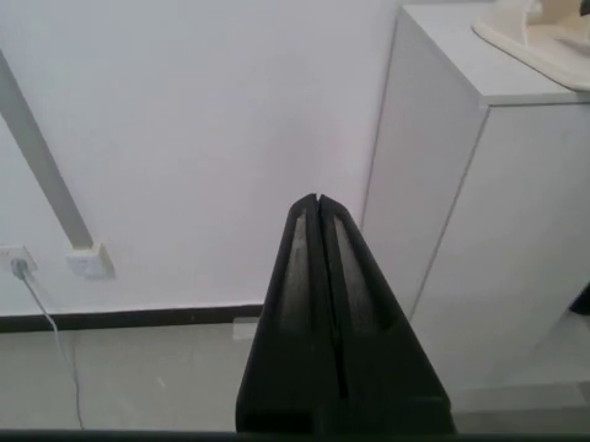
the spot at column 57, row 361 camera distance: 1048 millimeters.
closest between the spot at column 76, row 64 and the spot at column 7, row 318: The spot at column 76, row 64.
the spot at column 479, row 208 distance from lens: 475 millimeters.
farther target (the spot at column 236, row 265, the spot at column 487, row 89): The spot at column 236, row 265.
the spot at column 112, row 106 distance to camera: 671 millimeters.
